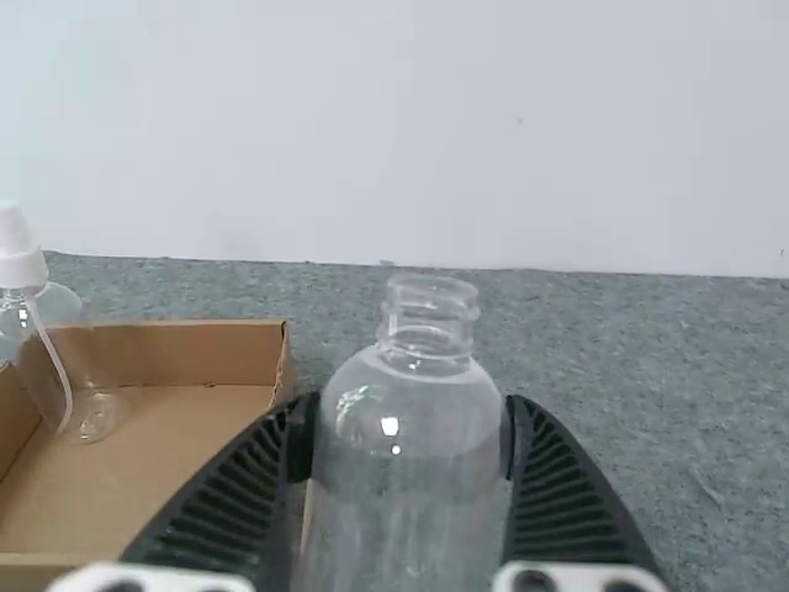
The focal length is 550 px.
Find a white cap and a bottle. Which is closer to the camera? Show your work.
White cap: pixel (22, 265), depth ≈ 26.8 cm
Bottle: pixel (403, 517), depth ≈ 11.6 cm
Comparison: 11.6 < 26.8
Closer to the camera: bottle
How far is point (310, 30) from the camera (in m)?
0.384
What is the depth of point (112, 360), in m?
0.351
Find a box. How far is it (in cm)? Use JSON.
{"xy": [199, 379], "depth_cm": 36.3}
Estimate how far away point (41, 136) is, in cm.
43.8
